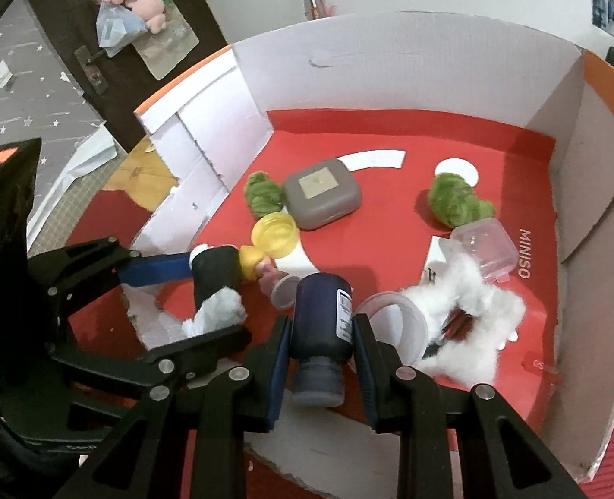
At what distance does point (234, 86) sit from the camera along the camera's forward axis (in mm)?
200

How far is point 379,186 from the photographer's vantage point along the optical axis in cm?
17.8

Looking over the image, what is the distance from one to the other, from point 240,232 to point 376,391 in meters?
0.15

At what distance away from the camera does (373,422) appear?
64 mm

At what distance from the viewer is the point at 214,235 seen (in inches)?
7.98

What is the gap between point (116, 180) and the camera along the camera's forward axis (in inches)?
16.06

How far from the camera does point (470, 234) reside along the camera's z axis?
0.390 ft

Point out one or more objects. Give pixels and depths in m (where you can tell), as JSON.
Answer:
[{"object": "dark bottle", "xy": [320, 320], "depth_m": 0.104}, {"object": "green tuft", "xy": [262, 193], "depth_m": 0.176}, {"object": "round clear lid", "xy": [391, 320]}, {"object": "white paper disc", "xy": [458, 169]}]

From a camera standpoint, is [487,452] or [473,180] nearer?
[487,452]

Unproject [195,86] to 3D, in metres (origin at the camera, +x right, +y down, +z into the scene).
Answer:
(-0.088, -0.126, 0.166)

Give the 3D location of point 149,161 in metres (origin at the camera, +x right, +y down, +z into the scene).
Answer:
(-0.268, -0.150, 0.378)

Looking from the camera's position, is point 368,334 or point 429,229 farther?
point 429,229

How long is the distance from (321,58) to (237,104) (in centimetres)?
8.6

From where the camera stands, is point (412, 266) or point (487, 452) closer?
point (487, 452)

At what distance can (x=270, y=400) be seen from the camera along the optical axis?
0.229ft

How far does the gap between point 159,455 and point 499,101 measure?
0.785ft

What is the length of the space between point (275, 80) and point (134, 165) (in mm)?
354

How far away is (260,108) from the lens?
233 millimetres
